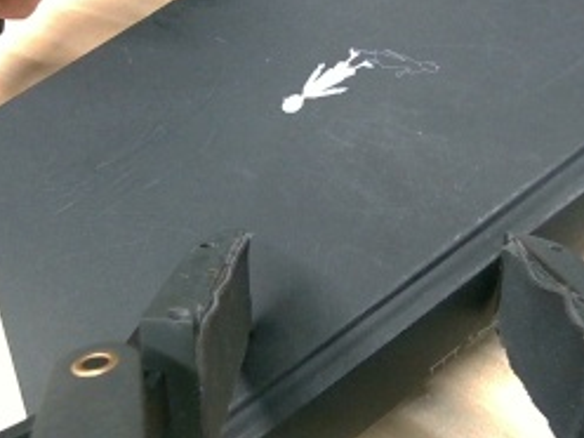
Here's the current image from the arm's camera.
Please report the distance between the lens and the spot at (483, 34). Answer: Maybe 15.0 cm.
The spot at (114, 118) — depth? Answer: 18.6 cm.
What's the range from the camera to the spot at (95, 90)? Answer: The spot at (95, 90) sits about 19.9 cm away.
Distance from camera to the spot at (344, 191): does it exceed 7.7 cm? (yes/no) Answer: yes
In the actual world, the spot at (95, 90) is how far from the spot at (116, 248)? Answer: 8.3 cm
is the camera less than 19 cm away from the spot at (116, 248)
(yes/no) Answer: yes
